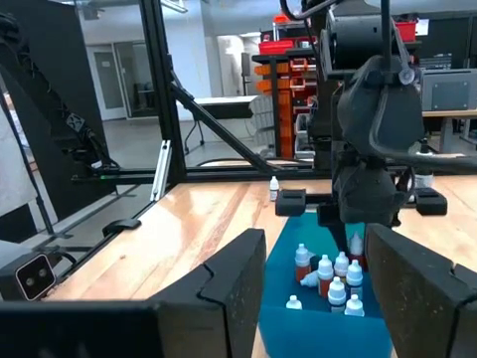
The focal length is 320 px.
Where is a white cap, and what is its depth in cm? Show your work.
Position in the image: (325, 265)
Edges: (325, 255), (325, 279)
Span in pixels = 279 − 255 = 24 px
Actual span ≈ 2.8 cm
Depth = focal length × actual span ÷ span in pixels = 320 × 2.8 ÷ 24 = 37.3 cm
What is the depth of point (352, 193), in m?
0.29
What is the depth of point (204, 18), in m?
4.46
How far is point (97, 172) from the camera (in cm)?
88.5
